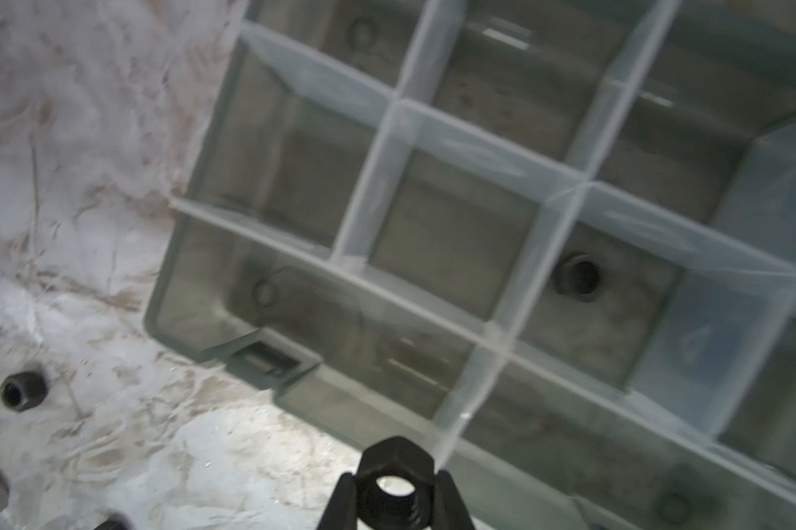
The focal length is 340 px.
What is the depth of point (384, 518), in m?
0.090
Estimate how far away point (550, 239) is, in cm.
12.6
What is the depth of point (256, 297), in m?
0.199
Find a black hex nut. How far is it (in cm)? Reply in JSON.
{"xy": [397, 516], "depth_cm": 8.9}
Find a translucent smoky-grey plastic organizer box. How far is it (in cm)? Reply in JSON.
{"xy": [671, 305], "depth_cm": 16.6}
